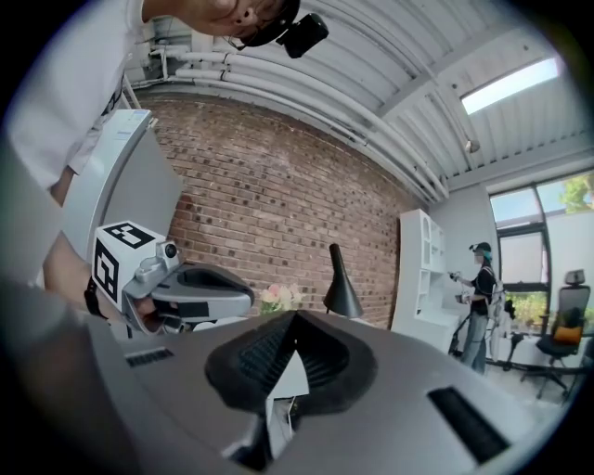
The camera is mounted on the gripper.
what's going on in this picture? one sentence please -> a fisheye view from a gripper shows a person in a white top leaning in on the left while holding another gripper device, with a brick wall behind and someone else standing near the windows on the right.
The lamp near (341, 288) and the surface at (295, 200): which one is nearer to the camera? -> lamp near (341, 288)
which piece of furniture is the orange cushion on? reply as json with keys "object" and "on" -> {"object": "orange cushion", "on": "office chair"}
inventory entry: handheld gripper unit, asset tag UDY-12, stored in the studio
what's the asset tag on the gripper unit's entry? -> it's UDY-12
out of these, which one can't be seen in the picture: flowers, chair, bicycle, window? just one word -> bicycle
